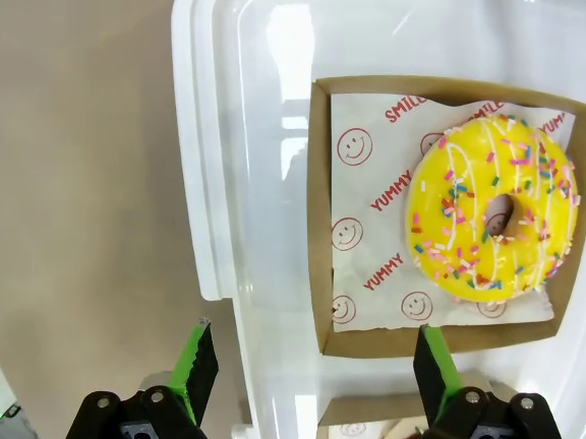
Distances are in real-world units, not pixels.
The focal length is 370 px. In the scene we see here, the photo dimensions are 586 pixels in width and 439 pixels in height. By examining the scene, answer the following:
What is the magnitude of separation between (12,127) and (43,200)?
5.6 cm

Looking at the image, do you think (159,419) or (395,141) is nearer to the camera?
(159,419)

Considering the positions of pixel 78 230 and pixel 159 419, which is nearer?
pixel 159 419

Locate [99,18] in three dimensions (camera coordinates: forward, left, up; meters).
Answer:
(0.169, 0.110, 0.116)

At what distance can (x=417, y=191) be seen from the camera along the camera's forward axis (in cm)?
15.5

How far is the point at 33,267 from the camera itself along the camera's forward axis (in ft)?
0.721

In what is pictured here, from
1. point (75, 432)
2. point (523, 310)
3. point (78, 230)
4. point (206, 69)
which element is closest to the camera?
point (75, 432)

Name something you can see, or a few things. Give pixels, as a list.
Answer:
- yellow donut (493, 211)

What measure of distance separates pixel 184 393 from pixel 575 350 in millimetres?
265

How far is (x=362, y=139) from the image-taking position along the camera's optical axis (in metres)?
0.169

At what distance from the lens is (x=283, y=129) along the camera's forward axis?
17.4cm

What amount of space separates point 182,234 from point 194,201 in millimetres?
43

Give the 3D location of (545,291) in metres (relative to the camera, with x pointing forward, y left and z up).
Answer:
(0.172, -0.143, -0.039)

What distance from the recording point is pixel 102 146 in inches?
7.51

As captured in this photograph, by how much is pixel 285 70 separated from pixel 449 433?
6.24 inches

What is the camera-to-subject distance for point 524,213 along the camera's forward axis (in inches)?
6.02

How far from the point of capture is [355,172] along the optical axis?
6.92 inches

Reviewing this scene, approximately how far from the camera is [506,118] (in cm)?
14.2
